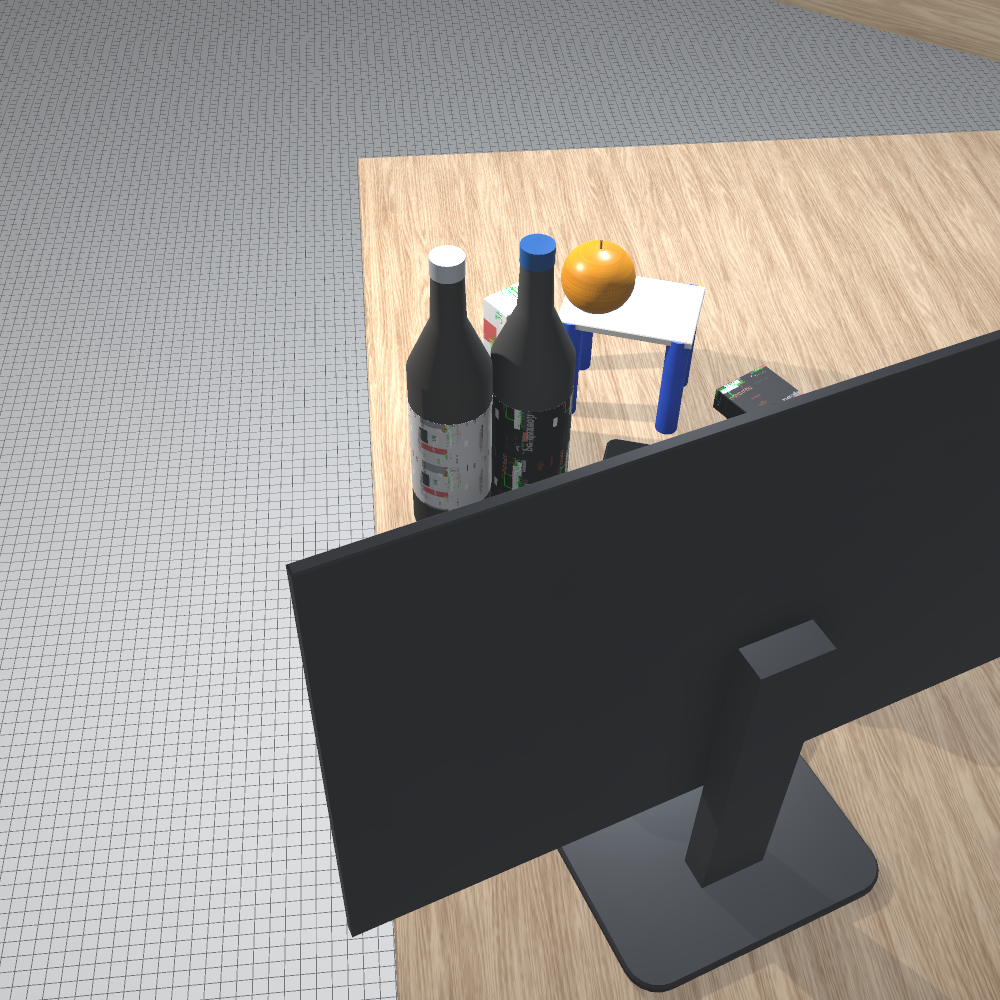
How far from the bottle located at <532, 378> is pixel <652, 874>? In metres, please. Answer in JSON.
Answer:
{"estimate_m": 0.42}
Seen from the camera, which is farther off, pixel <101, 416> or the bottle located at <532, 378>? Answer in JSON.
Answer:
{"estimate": "pixel <101, 416>"}
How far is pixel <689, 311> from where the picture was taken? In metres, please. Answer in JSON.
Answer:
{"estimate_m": 1.24}
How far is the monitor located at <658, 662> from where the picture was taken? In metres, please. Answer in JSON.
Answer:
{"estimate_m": 0.72}
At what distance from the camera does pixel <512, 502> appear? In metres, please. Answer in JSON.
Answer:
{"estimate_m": 0.56}
